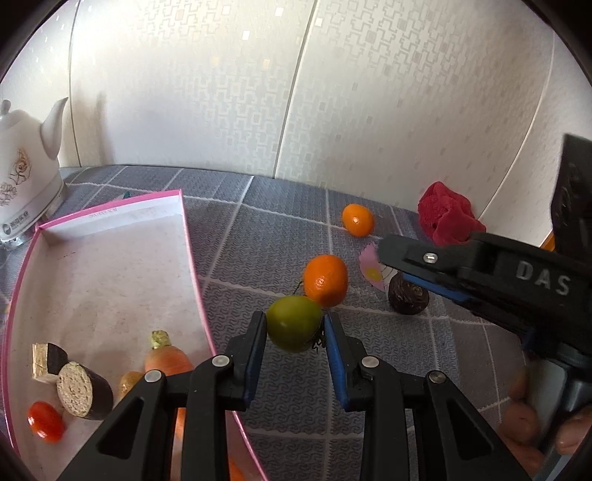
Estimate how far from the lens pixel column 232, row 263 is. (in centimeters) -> 19 cm
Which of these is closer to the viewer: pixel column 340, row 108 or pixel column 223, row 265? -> pixel column 223, row 265
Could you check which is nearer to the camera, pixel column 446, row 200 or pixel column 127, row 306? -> pixel column 127, row 306
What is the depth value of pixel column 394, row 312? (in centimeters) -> 19 cm
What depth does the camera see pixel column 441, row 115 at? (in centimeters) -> 21 cm
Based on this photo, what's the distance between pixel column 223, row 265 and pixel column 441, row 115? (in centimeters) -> 33 cm
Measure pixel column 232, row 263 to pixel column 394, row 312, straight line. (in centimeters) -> 15 cm
